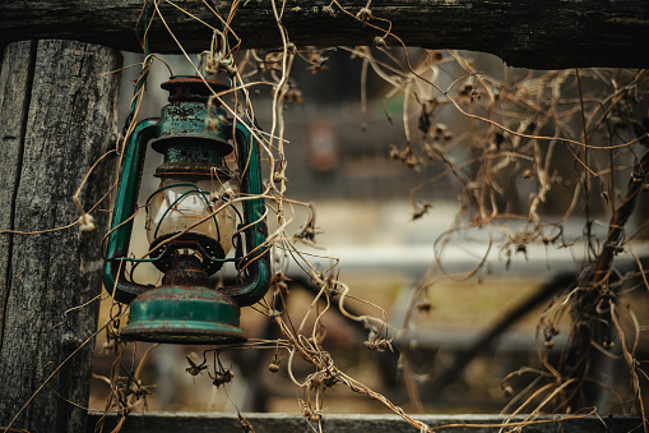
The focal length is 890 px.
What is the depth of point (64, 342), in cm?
94.8
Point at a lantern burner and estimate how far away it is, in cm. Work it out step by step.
Location: (190, 243)
Opposite edges: (151, 248), (225, 254)
Size in pixels = sqrt((225 - 151)^2 + (254 - 248)^2) = 74 px
Physical size ≈ 7.0 cm
Depth = focal length * physical size / size in pixels = 890 * 7.0 / 74 = 84.2 cm
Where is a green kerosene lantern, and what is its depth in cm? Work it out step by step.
Location: (191, 222)
Opposite edges: (186, 342), (196, 79)
Size in pixels = sqrt((196 - 186)^2 + (342 - 79)^2) = 263 px
Physical size ≈ 25.4 cm
Depth = focal length * physical size / size in pixels = 890 * 25.4 / 263 = 86.0 cm
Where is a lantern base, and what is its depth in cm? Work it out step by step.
Location: (184, 317)
Opposite edges: (129, 316), (237, 319)
Size in pixels = sqrt((237 - 129)^2 + (319 - 316)^2) = 108 px
Physical size ≈ 9.8 cm
Depth = focal length * physical size / size in pixels = 890 * 9.8 / 108 = 80.8 cm
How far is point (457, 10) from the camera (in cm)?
95.9
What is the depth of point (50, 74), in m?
0.982
